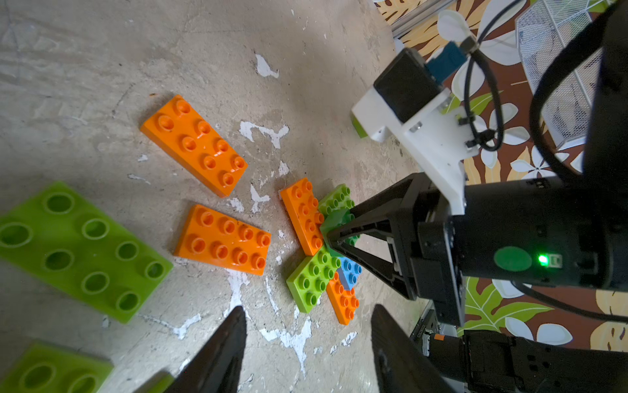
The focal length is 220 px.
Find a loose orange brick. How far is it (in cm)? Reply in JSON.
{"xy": [222, 238], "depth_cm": 15.1}
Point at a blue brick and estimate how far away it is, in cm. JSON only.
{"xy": [350, 272], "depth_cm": 24.7}
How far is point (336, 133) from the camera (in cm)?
31.0
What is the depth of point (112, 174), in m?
0.12
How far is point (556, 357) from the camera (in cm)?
28.7
